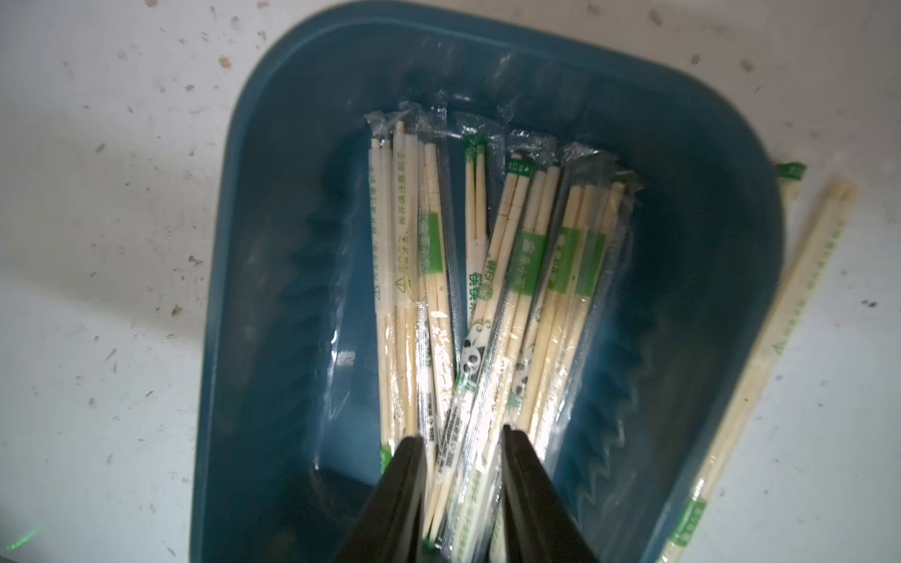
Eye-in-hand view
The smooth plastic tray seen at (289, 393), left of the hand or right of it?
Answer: Left
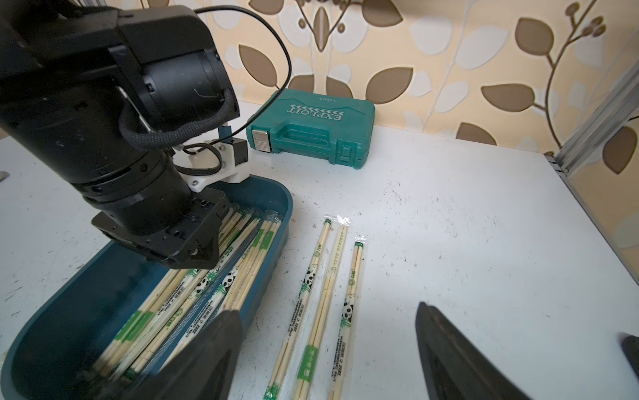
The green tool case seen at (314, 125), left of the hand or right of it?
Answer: Left
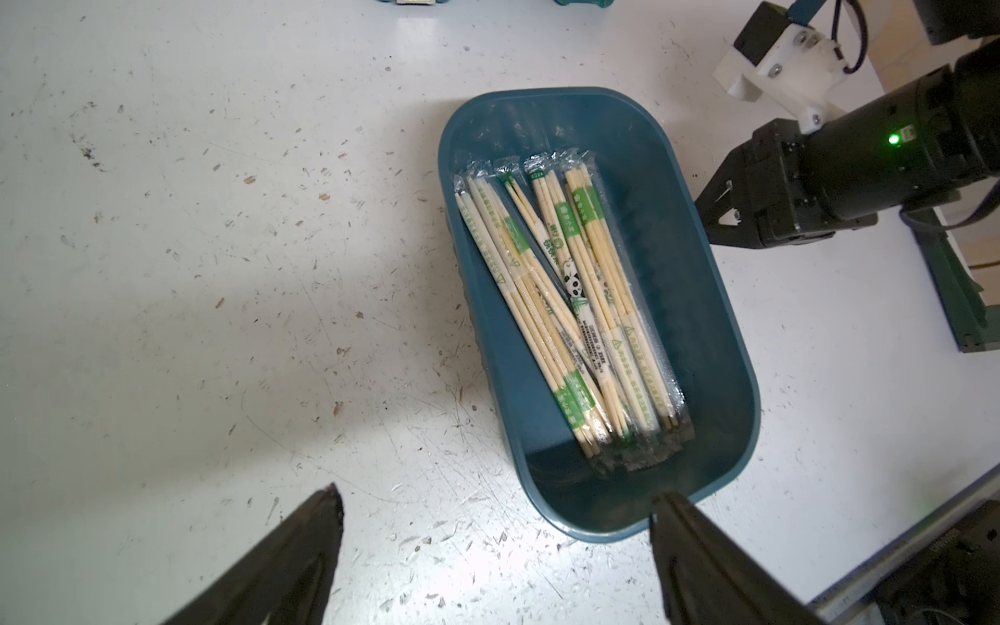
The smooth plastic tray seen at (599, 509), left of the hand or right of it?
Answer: Right
